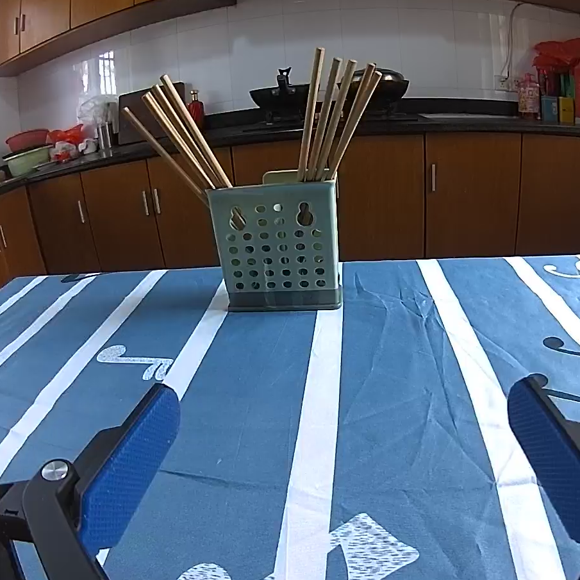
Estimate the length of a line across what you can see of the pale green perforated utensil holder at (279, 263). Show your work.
Physical size ≈ 13.0 cm
Edge pixels: (216, 245), (337, 237)
Size in pixels = sqrt((337 - 216)^2 + (245 - 237)^2) = 121 px
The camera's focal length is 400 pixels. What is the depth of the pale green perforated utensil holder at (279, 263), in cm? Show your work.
Distance from the camera = focal length * physical size / size in pixels = 400 * 13.0 / 121 = 43.0 cm
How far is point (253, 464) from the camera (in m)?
0.24
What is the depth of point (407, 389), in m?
0.31
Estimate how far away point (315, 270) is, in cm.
42.3
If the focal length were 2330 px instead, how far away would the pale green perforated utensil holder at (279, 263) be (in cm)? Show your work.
Distance from the camera = focal length * physical size / size in pixels = 2330 * 13.0 / 121 = 250.3 cm
